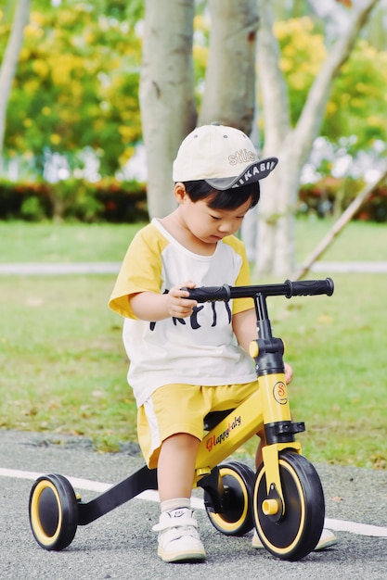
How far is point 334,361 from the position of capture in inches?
594

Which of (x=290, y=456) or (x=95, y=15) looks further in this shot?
(x=95, y=15)

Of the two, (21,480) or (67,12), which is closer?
(21,480)

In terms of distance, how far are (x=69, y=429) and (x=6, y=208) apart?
40.3 meters

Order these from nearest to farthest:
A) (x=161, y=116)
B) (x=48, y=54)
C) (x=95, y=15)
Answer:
(x=161, y=116) < (x=95, y=15) < (x=48, y=54)

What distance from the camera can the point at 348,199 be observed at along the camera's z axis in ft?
172

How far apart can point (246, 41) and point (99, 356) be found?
16.6 ft

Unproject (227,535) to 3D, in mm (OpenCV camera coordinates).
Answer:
(114, 812, 6917)

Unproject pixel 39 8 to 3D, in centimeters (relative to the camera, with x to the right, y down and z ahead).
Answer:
(-288, -527, 3907)

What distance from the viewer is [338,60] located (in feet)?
76.5

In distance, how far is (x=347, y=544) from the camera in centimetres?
665

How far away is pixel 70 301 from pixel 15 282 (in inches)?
194

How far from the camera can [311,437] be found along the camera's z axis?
10.5m

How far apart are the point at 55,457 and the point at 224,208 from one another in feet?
11.4

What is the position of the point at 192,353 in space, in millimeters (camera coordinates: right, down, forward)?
(-3, 196, 6436)

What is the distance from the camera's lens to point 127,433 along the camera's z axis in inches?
427

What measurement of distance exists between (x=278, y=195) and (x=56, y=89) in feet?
85.8

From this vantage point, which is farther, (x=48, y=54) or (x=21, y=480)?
(x=48, y=54)

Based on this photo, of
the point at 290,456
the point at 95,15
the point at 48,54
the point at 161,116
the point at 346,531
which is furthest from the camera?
the point at 48,54

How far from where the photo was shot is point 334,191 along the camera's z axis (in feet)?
174

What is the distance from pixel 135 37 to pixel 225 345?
3920 cm

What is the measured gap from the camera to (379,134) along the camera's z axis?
176ft

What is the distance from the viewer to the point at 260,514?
607 centimetres
